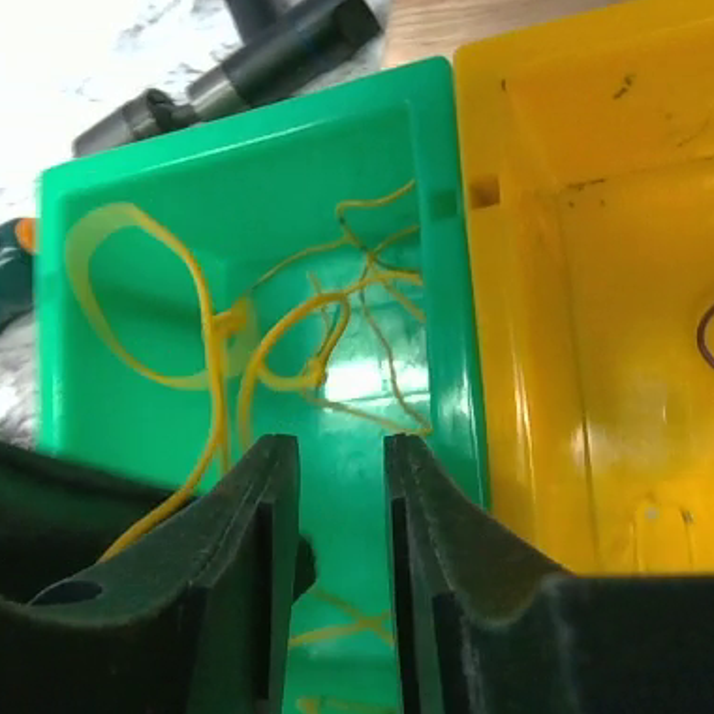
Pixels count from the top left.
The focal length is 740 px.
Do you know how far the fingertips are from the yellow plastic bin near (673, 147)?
4.7 in

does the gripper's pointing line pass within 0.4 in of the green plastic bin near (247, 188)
no

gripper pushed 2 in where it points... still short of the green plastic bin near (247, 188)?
yes

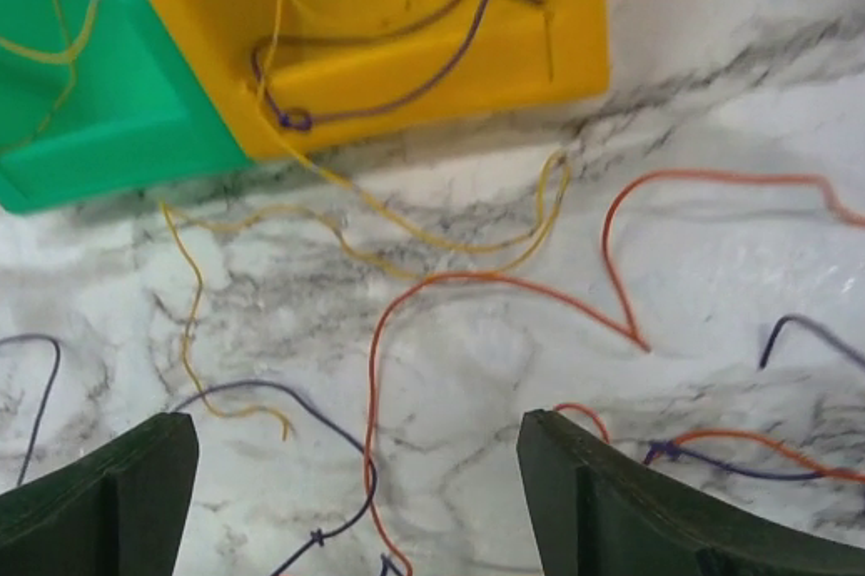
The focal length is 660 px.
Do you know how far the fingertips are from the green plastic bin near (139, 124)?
5.8 in

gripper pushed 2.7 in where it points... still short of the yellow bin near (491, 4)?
yes

